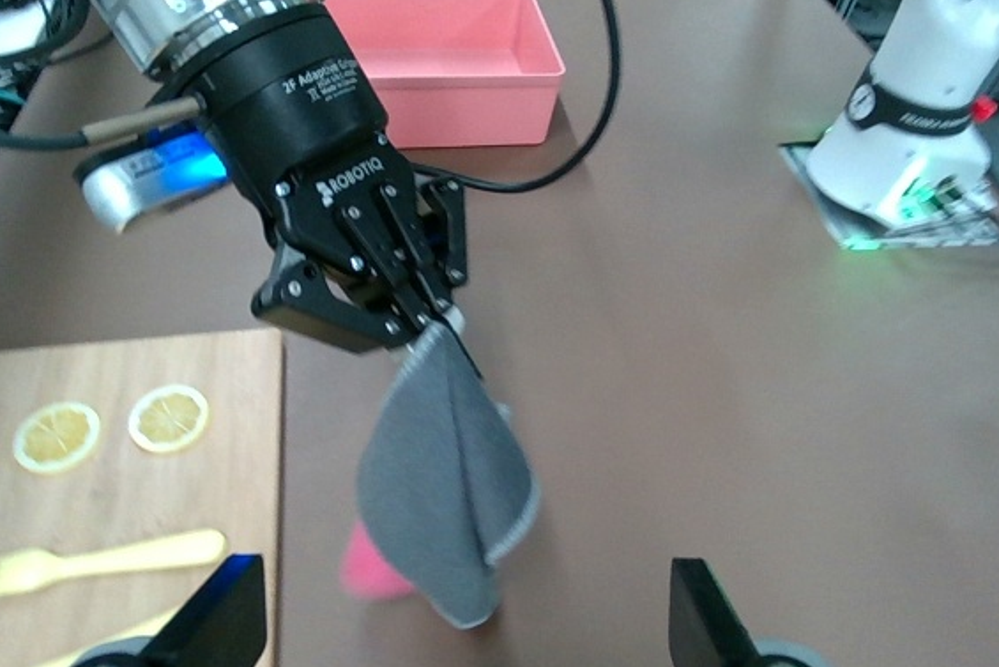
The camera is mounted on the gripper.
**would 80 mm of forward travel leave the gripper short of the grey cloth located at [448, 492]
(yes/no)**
yes

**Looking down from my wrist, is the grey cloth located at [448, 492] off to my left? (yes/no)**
yes

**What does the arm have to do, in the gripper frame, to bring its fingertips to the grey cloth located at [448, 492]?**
left: 21 mm / down: 37 mm / forward: 153 mm

